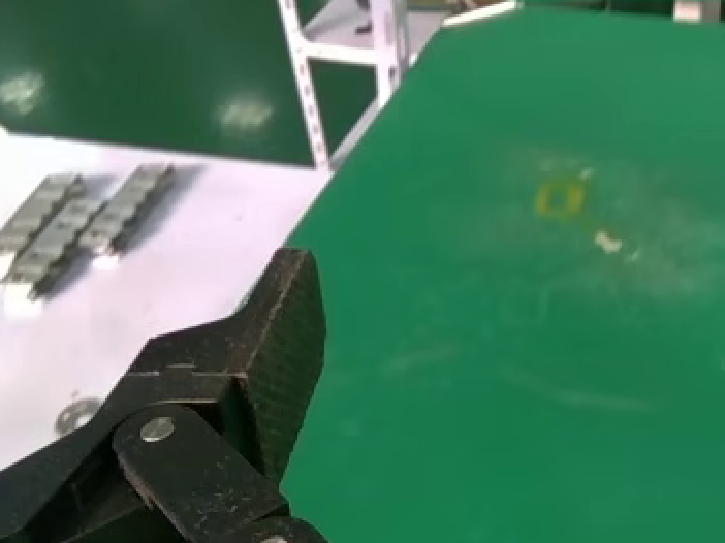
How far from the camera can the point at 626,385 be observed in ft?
1.52

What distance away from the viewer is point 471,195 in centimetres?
59.6

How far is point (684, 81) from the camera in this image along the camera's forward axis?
2.227 ft

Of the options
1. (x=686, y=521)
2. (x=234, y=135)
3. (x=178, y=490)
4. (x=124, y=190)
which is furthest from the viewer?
(x=234, y=135)

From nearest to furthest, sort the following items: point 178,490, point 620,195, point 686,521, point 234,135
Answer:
point 178,490
point 686,521
point 620,195
point 234,135

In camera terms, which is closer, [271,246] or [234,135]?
[271,246]

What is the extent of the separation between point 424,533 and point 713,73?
46.5 cm

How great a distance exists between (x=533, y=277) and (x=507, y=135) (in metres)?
0.15

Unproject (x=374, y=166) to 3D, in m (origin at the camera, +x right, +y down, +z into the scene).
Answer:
(0.010, -0.073, 0.630)

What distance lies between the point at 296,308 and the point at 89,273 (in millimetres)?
641

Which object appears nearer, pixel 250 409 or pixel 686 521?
pixel 250 409

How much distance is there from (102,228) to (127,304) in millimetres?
92

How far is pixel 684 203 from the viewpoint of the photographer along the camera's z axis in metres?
0.56

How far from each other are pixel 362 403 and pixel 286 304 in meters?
0.34

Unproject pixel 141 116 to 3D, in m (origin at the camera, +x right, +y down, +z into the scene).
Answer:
(-0.526, -0.383, 2.321)

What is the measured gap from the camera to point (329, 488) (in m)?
0.44

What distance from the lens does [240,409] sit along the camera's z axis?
0.13 metres

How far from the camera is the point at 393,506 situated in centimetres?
42.8

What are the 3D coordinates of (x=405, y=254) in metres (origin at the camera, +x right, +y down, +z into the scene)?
(0.028, -0.010, 0.558)

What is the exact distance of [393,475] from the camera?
44.1cm

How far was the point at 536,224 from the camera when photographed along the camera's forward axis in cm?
56.7

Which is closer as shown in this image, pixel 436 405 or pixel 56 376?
pixel 436 405

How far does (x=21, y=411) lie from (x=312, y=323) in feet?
1.75
